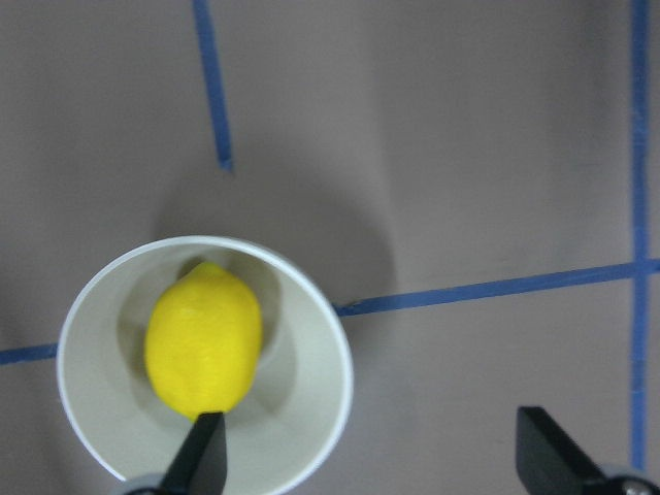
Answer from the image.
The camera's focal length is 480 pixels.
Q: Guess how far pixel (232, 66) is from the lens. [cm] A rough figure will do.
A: Estimated at 28 cm.
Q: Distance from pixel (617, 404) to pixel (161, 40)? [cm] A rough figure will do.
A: Roughly 36 cm in a straight line.
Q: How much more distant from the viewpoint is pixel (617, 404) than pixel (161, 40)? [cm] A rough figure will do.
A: Estimated 4 cm.
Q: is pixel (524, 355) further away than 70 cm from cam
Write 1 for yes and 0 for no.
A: 0
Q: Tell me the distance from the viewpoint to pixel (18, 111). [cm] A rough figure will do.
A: I'd say 28 cm.
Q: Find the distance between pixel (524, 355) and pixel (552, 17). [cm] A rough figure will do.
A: roughly 20 cm
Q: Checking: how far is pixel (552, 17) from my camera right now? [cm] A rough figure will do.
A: Depth: 26 cm.
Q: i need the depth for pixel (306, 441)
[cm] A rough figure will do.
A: The depth is 26 cm.
